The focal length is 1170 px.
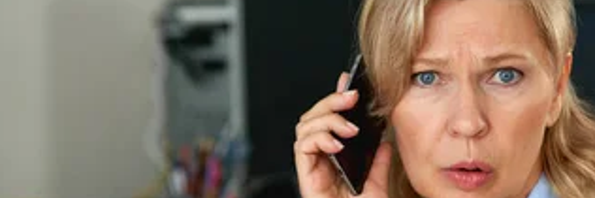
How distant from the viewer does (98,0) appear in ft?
7.56

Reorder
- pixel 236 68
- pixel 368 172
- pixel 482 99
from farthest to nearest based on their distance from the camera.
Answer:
pixel 236 68 > pixel 368 172 > pixel 482 99

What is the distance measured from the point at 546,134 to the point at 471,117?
152 mm

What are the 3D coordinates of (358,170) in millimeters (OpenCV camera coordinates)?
(70, 81, 1332)

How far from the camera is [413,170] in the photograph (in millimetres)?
1209

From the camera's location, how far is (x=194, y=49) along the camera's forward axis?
229cm

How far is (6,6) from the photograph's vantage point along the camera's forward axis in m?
2.19

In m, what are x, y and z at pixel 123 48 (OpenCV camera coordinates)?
(-0.35, -0.10, 2.35)

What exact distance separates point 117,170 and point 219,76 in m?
0.29

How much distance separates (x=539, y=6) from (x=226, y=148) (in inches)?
37.8

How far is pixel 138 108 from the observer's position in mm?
2385

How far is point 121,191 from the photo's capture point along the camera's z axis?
2.39 meters

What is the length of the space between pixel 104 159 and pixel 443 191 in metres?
1.30

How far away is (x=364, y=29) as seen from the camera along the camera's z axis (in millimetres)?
1228

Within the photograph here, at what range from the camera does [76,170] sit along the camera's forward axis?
2.32 metres

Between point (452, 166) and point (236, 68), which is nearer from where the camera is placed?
point (452, 166)

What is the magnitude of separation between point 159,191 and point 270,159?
0.33 metres

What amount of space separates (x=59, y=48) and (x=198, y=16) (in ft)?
0.91

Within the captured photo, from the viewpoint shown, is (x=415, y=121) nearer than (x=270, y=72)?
Yes

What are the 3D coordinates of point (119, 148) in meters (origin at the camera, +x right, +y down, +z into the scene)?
(-0.36, 0.10, 2.37)

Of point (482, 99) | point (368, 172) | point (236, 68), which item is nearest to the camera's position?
point (482, 99)

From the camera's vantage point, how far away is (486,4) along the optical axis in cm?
114
